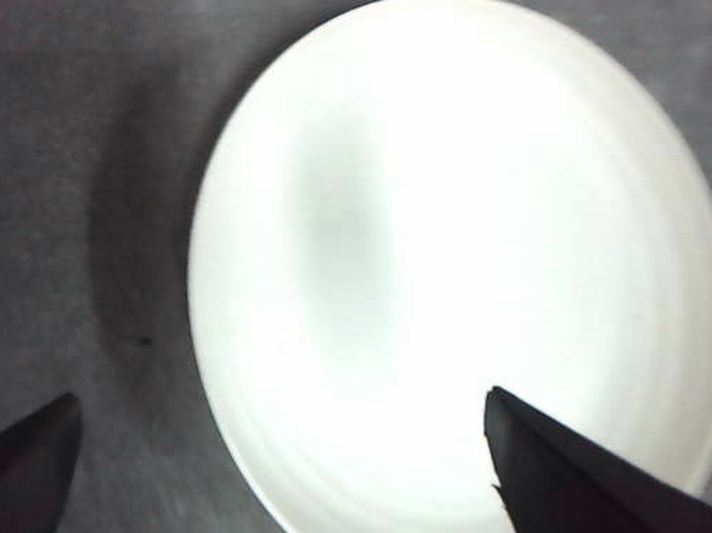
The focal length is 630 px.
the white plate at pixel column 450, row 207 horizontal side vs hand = right
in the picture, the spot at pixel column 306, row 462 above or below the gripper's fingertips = below
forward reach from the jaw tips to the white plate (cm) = 12.8
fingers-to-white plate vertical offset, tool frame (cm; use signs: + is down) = -0.4
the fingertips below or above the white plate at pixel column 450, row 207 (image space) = below
